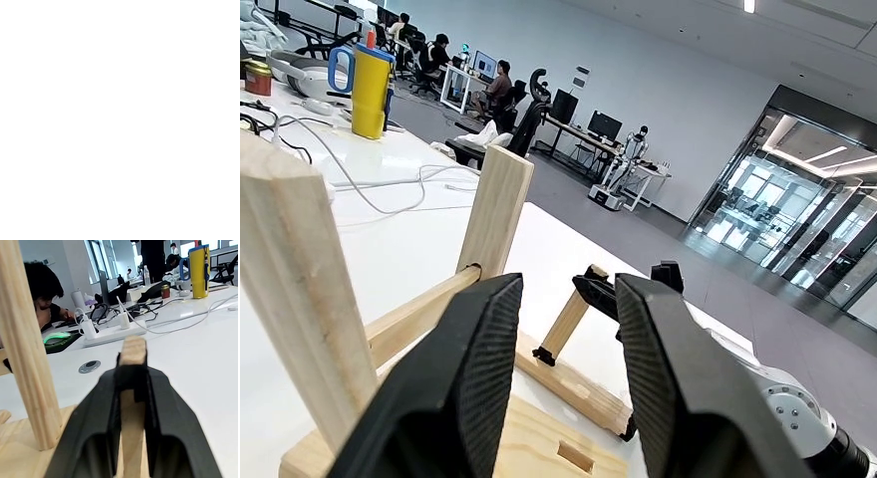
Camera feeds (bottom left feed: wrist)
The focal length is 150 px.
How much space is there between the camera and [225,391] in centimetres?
19.8

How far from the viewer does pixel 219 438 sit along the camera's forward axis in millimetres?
148

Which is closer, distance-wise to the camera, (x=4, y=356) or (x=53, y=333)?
(x=4, y=356)

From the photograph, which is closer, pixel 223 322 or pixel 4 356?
pixel 4 356

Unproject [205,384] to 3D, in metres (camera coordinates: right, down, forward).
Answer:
(0.131, 0.038, 0.220)

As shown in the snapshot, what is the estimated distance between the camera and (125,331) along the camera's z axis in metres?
0.51

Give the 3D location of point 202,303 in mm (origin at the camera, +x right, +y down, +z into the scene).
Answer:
(343, -228, 608)

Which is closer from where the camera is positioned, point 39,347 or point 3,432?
point 39,347

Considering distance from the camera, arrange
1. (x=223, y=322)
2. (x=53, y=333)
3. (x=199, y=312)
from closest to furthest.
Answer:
(x=223, y=322)
(x=199, y=312)
(x=53, y=333)

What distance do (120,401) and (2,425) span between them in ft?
0.83

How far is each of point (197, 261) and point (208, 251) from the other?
0.06 m

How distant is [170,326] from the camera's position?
0.47m

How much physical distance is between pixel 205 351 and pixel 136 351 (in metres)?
0.27

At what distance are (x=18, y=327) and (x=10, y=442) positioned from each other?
0.15 metres

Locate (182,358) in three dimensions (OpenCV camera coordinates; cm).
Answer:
(12.8, -0.2, 29.7)

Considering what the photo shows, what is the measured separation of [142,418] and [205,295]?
81.1 centimetres

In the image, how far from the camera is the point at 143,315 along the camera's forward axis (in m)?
0.68

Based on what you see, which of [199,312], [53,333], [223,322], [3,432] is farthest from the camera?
[53,333]

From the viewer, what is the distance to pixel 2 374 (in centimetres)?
17.4

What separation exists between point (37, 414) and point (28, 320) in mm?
92

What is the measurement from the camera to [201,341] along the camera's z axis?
0.34 metres

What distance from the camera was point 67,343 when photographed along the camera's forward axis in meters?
0.59

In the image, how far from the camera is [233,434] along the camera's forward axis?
14.7 centimetres
